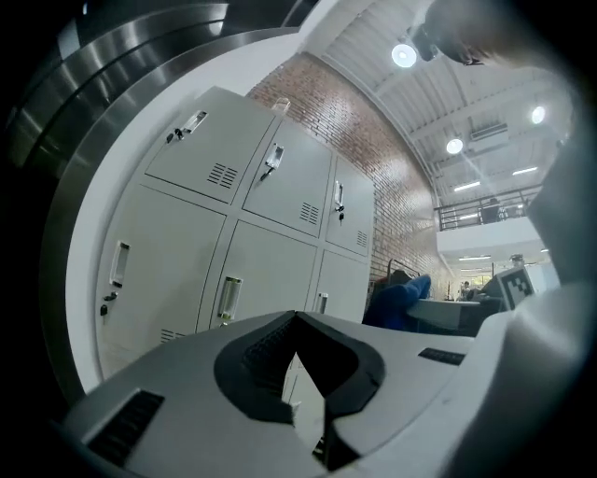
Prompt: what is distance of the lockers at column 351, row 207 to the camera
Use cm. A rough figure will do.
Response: approx. 58 centimetres

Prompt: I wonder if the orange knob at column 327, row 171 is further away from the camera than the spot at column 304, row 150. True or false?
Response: not in this picture

